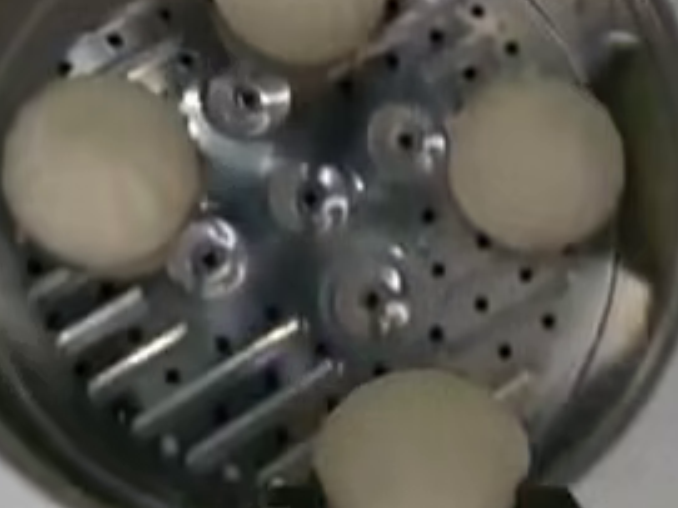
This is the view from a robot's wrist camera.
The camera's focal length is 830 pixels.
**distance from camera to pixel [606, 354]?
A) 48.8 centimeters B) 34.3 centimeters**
B)

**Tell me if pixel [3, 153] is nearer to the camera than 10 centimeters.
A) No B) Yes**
A)

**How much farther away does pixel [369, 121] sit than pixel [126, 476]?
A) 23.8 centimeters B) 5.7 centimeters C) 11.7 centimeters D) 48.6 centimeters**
B)

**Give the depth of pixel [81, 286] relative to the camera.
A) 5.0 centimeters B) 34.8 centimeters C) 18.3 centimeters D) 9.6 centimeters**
B)

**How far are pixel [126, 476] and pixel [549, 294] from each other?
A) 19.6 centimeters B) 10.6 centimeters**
A)

